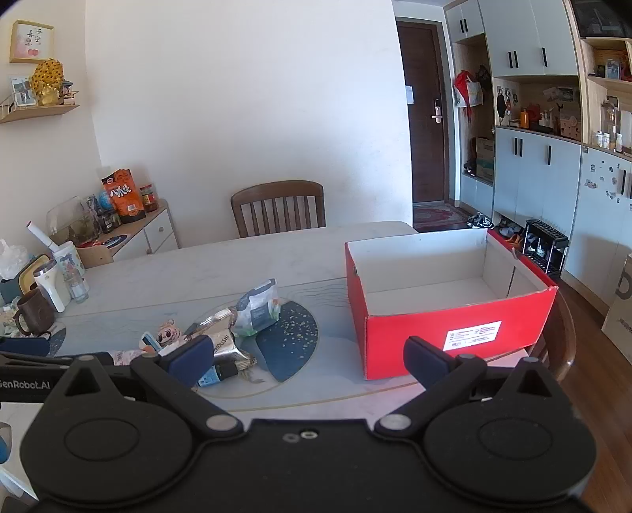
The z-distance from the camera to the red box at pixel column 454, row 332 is 31.8 centimeters.
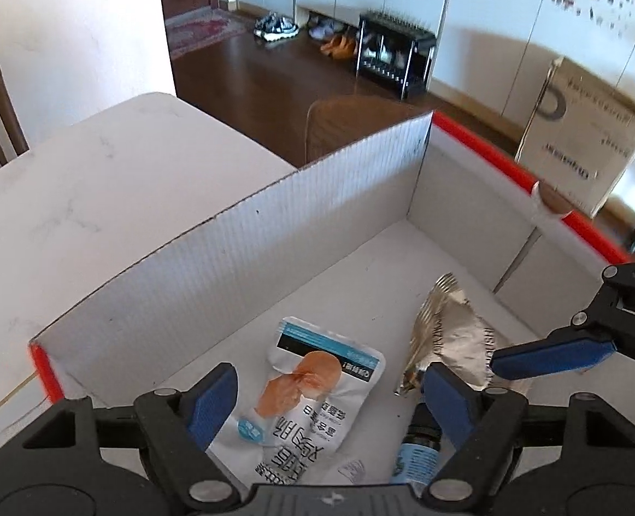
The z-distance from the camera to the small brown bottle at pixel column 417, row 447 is 21.0 centimeters.
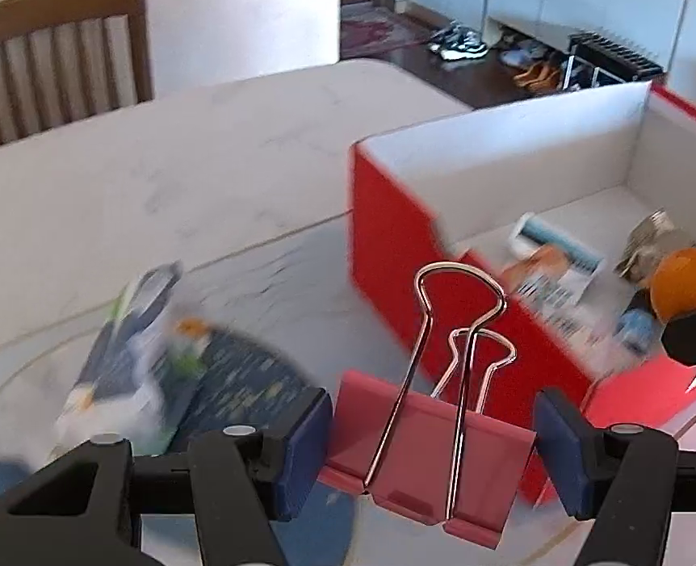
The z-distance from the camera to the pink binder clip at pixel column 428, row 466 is 14.1 centimeters.
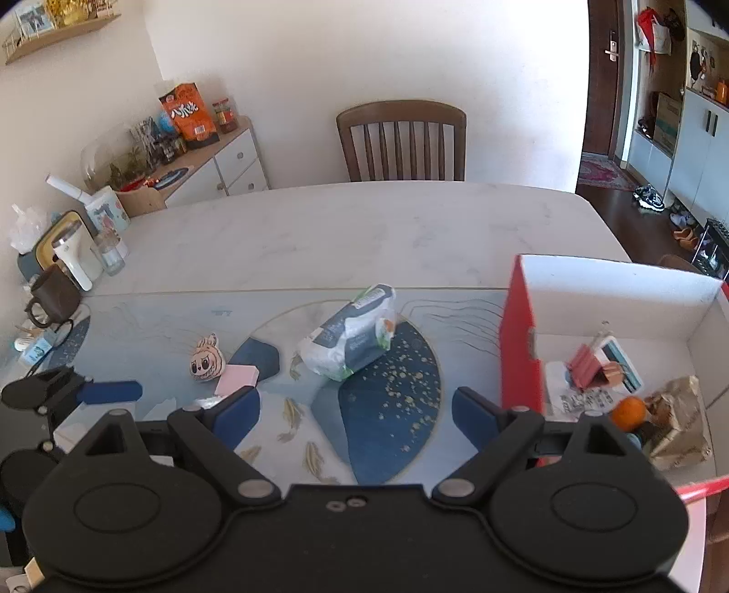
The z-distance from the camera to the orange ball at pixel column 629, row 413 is 22.5 centimeters.
